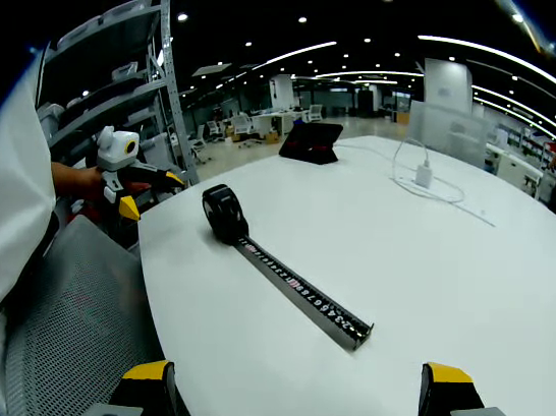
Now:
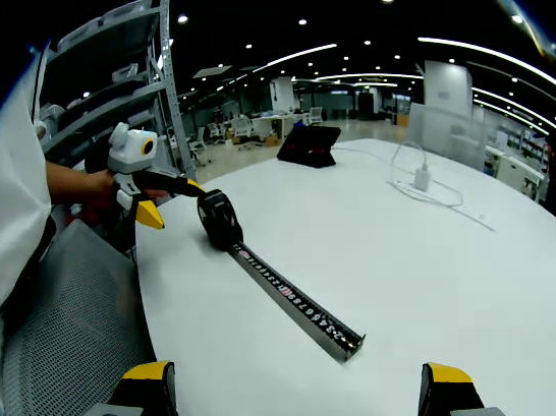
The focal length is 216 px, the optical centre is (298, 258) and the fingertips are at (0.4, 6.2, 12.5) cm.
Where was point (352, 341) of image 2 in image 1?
[360, 330]
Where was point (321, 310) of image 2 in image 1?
[329, 301]
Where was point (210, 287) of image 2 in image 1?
[216, 280]
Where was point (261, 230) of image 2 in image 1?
[266, 224]
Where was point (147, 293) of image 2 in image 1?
[151, 287]
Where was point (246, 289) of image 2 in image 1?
[252, 282]
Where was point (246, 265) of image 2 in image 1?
[253, 259]
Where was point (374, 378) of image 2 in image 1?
[382, 367]
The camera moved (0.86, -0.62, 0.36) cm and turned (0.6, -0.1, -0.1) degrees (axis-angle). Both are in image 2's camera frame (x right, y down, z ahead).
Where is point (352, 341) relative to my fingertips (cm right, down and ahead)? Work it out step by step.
In image 1: (360, 330)
Lens distortion: small
Without the rotation = (360, 330) rotated by (-0.6, 0.1, 0.1) degrees = (361, 333)
Disparity in x = 361 - 352 = 9 px, too small to triangulate
Depth ≈ 18.1 cm
Right of the camera ≈ 4.8 cm
Down from the camera ≈ 7.5 cm
Offset = (right, down, depth) - fingertips = (4.8, 7.5, 18.1) - (0.4, 6.2, 12.5) = (4.4, 1.3, 5.6) cm
Between the fingers? no
